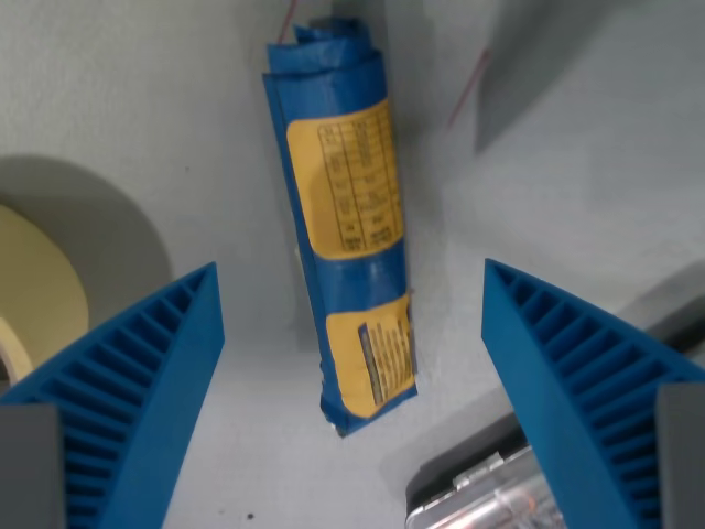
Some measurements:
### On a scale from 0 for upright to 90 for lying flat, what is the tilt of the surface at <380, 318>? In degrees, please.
79°

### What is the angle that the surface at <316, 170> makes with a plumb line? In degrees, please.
72°

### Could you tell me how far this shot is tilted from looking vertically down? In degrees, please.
26°

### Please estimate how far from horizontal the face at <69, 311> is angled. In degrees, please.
89°

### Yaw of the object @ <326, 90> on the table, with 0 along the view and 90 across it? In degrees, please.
7°

